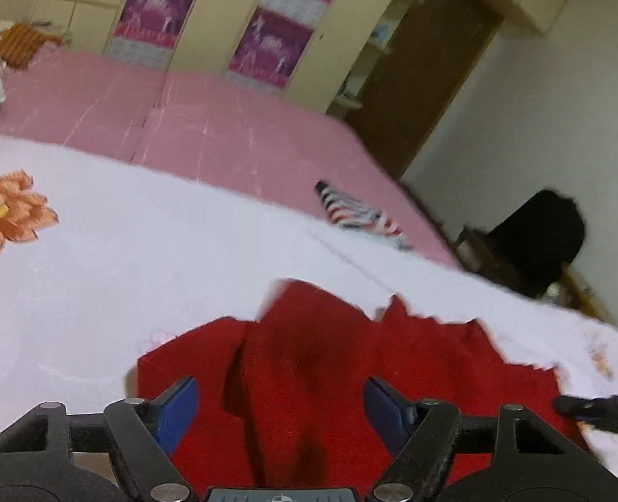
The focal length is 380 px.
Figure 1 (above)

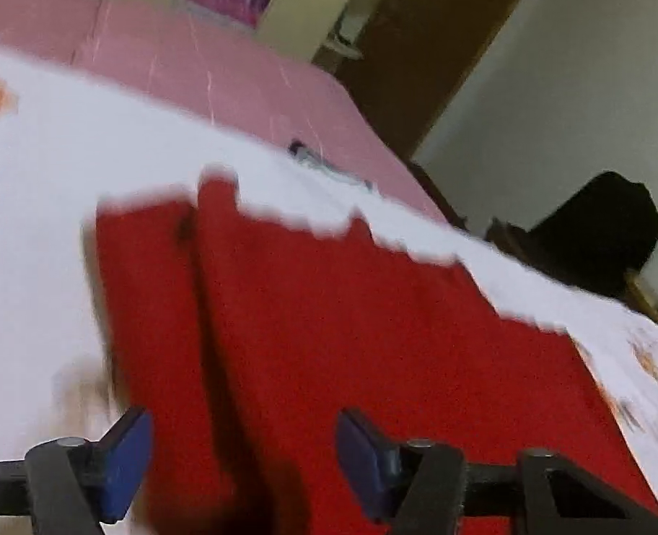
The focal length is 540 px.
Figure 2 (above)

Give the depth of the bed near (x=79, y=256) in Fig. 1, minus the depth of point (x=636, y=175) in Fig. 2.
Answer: -86.8 in.
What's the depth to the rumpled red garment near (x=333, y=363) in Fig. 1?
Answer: 8.3 in.
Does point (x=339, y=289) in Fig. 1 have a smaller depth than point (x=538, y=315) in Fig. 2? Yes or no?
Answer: Yes.
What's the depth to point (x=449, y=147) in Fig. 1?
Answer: 126.4 in.
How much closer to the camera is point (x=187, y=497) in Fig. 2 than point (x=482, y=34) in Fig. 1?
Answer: 101.7 in.
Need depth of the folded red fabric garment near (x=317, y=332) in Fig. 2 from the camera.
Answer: 10.6 in.
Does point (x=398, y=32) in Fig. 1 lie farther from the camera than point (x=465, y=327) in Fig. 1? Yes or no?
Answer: Yes.
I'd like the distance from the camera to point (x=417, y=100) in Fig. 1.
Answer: 120.7 in.
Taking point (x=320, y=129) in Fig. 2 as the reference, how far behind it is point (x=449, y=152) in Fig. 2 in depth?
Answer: 85.1 in.
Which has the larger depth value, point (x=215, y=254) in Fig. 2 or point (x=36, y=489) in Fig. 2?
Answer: Point (x=215, y=254) in Fig. 2.
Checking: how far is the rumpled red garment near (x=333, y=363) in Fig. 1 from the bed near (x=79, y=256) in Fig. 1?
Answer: 6.2 in.
